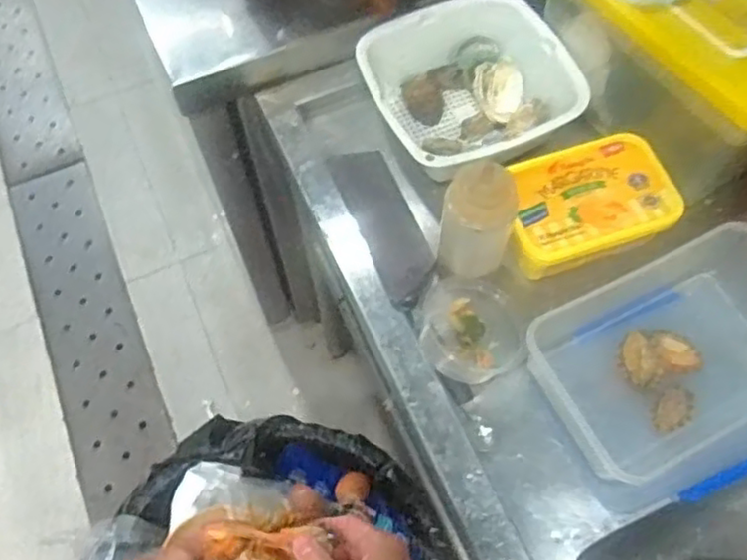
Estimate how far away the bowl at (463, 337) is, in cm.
67.9
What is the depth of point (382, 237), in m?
0.74
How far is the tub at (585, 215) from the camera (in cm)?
72.2
